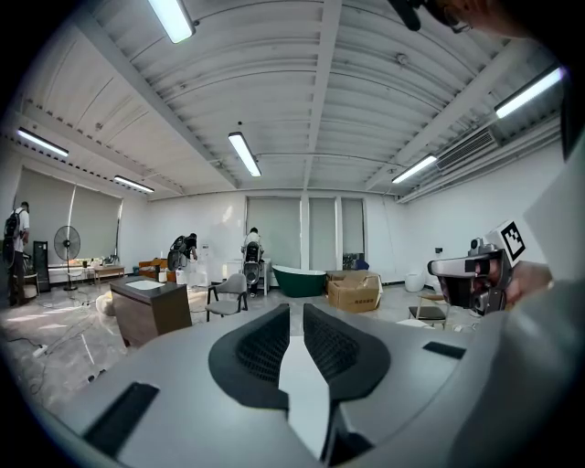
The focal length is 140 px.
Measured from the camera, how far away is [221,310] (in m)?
1.36

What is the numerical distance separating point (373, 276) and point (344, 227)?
76.89 inches

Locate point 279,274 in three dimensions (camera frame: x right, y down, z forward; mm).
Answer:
(-355, 865, 3043)

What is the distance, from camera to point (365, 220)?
3.79 meters

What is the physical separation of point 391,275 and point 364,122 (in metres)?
3.94

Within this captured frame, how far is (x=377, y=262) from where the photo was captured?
11.832ft

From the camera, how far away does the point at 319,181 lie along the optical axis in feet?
11.83

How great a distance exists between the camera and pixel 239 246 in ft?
11.89

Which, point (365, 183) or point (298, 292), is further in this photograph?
point (365, 183)

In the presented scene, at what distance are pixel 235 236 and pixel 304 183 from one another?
2338mm

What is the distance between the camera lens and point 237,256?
141.25 inches

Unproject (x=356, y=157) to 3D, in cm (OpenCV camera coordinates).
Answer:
(112.5, -143.5, 219.9)

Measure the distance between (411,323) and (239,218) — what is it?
4.01 meters

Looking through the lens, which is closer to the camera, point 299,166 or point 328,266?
point 299,166

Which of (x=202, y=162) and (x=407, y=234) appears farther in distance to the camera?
(x=407, y=234)

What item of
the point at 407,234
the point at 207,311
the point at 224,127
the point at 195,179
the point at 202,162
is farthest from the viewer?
the point at 407,234

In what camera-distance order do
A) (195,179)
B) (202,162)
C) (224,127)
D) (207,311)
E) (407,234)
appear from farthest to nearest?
1. (407,234)
2. (195,179)
3. (202,162)
4. (224,127)
5. (207,311)

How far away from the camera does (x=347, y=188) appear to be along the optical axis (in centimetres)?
359.2

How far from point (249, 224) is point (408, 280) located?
4.58m

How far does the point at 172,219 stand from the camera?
3.57 m

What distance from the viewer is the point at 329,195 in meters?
3.81

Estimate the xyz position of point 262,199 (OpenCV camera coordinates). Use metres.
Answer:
(-0.943, -1.076, 3.924)

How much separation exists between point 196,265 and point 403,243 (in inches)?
240.15
